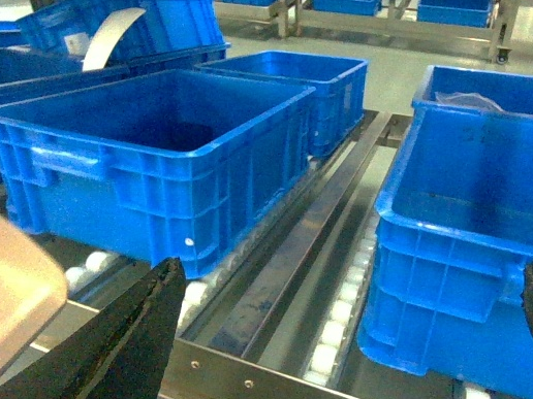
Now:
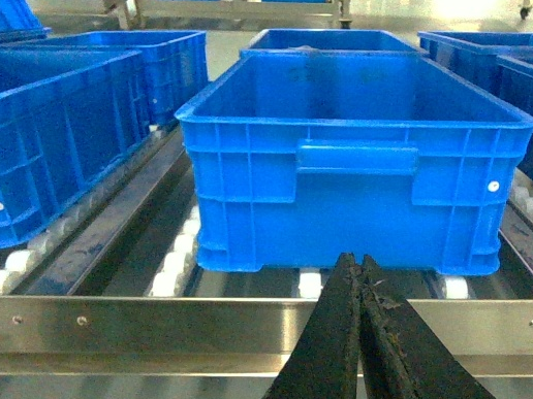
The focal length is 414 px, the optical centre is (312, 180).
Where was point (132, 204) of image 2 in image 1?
[296, 256]
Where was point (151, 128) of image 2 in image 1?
[308, 159]
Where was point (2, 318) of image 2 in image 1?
[183, 359]
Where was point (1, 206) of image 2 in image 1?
[191, 242]
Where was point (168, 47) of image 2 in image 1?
[338, 83]
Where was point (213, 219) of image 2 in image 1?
[387, 313]
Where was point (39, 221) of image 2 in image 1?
[216, 256]
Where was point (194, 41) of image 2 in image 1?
[358, 74]
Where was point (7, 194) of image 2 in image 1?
[198, 231]
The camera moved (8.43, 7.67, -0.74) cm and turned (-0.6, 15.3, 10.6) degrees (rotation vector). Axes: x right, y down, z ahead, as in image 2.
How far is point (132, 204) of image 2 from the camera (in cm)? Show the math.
Same point in image 1: (296, 256)
Lens distortion: small
With the camera's turn undone = (296, 256) rotated by (0.6, -15.3, -10.6) degrees = (197, 267)
Shift in x = 197 - 132 = 65 px
Pixels from centre = 197 - 312 = -115 px
Depth = (focal length * move right - pixels from centre * move ahead) / shift = (414 * 8.43 - (-115) * (-0.74)) / 65 = (3490.02 - 85.1) / 65 = 3404.92 / 65 = 52.4 cm
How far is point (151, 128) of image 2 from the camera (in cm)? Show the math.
Same point in image 1: (308, 159)
Lens distortion: small
With the camera's turn undone = (308, 159) rotated by (0.6, -15.3, -10.6) degrees = (191, 165)
Shift in x = 191 - 151 = 40 px
Pixels from centre = 191 - 312 = -121 px
Depth = (focal length * move right - pixels from centre * move ahead) / shift = (414 * 8.43 - (-121) * (-0.74)) / 40 = (3490.02 - 89.54) / 40 = 3400.48 / 40 = 85.0 cm
